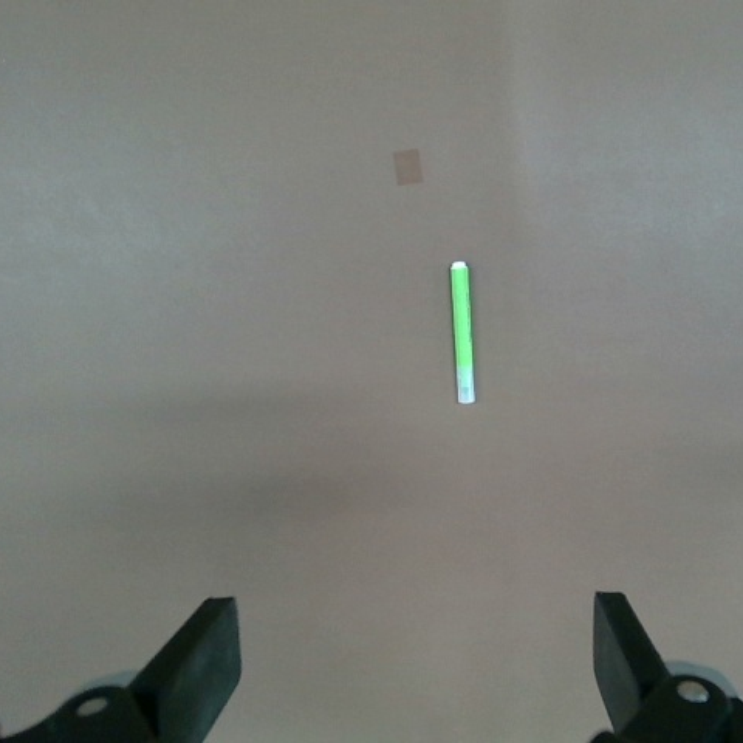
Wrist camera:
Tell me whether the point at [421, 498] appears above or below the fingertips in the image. above
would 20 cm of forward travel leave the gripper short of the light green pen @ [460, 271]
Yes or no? yes
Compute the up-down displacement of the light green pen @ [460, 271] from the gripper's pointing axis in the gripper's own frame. 12.6 cm up
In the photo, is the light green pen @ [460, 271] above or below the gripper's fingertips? above
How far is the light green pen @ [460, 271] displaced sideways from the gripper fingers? 1.3 cm right
